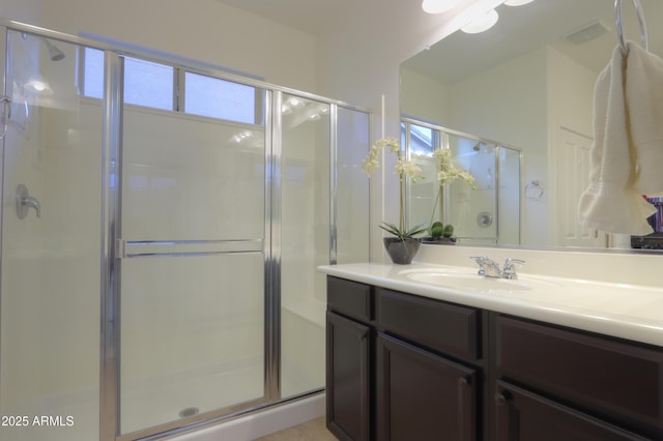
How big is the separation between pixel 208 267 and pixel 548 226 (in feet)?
6.52

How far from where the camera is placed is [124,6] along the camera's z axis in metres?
2.05

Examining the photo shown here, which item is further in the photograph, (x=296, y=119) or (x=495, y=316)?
(x=296, y=119)

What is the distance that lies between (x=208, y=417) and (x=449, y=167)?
1794 mm

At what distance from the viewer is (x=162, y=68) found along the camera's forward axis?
163 centimetres

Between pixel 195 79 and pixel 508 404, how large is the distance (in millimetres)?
2052

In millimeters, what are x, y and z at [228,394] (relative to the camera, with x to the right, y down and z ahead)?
(-606, 1025, 1826)

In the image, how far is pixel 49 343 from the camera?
1.77m

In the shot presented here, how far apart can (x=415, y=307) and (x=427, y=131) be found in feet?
3.58

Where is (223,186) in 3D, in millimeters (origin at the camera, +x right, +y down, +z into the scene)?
(-711, -221, 2041)

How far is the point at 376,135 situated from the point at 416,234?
77 centimetres

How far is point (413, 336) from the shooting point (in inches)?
40.5

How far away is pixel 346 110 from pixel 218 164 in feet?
3.11

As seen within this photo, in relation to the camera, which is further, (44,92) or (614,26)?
(44,92)

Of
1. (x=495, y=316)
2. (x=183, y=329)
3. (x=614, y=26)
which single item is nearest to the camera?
(x=495, y=316)

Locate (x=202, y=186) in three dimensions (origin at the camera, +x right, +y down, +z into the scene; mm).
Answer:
(-849, -222, 2047)

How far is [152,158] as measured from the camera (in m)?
1.86

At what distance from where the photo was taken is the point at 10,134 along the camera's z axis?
1258 millimetres

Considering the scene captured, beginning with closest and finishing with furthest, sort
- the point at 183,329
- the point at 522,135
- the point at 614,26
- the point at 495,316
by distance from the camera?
1. the point at 495,316
2. the point at 614,26
3. the point at 522,135
4. the point at 183,329

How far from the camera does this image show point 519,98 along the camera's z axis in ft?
4.36

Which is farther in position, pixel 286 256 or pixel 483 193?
pixel 286 256

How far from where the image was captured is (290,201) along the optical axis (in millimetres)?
2078

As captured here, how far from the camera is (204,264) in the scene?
2174 mm
